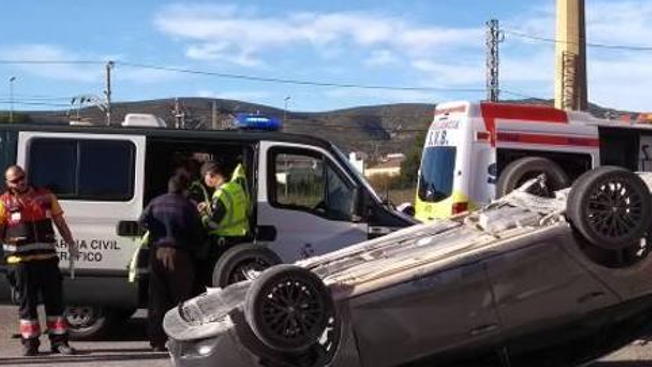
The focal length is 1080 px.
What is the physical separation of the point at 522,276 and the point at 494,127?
7.22 m

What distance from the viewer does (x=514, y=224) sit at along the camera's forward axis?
836cm

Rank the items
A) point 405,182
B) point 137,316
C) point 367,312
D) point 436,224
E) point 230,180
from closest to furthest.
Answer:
point 367,312
point 436,224
point 230,180
point 137,316
point 405,182

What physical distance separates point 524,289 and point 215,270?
11.0 ft

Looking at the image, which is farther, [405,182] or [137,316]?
[405,182]

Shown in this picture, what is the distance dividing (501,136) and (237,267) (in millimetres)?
5953

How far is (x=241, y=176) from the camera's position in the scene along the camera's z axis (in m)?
10.8

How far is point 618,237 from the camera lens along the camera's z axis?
7903mm

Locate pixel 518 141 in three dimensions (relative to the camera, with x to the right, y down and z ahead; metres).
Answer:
(2.68, -0.58, 15.11)

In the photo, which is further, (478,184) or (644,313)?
(478,184)

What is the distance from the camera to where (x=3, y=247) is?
1023 centimetres

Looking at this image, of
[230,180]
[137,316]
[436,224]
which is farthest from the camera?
[137,316]

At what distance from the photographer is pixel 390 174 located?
2116 inches

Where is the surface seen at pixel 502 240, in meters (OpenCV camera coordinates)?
(1.30, 0.42, 7.96)

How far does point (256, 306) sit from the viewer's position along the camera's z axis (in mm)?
7487

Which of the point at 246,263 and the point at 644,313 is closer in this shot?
the point at 644,313

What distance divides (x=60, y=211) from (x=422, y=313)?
3992 mm

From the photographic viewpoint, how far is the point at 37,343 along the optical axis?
1005cm

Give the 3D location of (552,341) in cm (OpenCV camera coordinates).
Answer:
(169, 118, 810)

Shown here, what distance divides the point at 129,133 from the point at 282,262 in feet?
6.88

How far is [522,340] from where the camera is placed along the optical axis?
26.1ft

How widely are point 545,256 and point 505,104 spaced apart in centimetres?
760

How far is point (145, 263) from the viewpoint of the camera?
417 inches
